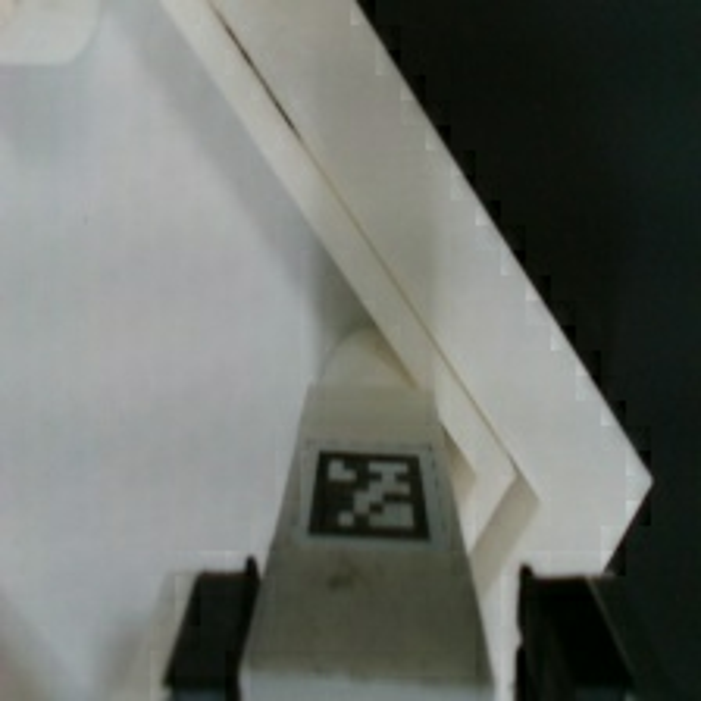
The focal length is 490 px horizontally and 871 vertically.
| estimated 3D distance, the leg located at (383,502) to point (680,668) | 13.4cm |
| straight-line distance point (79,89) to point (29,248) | 3.2cm |
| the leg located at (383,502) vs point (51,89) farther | point (51,89) |
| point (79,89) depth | 14.0cm |
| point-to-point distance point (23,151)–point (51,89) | 1.4cm |
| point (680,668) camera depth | 16.3cm |
